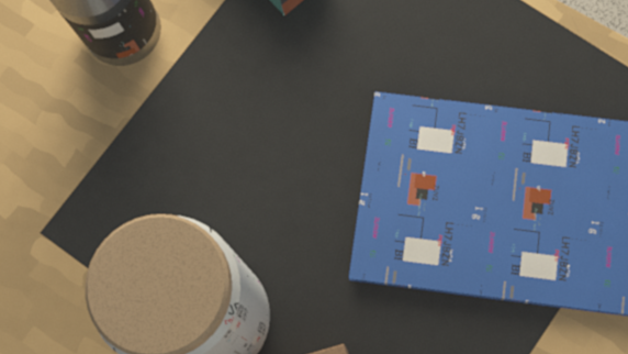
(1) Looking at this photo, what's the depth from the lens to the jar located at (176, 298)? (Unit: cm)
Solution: 55.4 cm
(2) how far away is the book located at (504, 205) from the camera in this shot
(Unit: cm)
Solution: 69.8 cm
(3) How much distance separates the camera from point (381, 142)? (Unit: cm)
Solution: 71.7 cm
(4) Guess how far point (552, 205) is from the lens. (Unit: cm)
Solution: 69.5 cm
